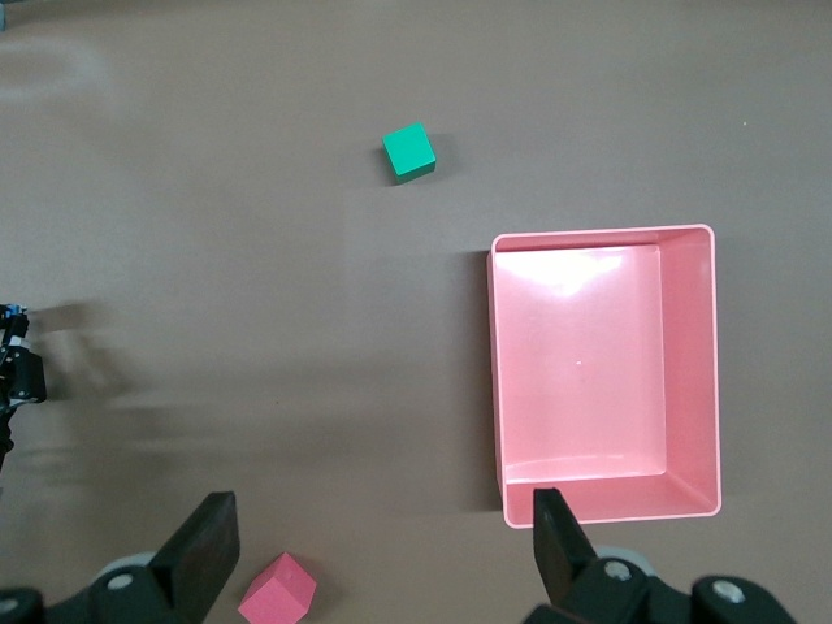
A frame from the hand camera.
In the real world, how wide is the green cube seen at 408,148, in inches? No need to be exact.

about 2 in

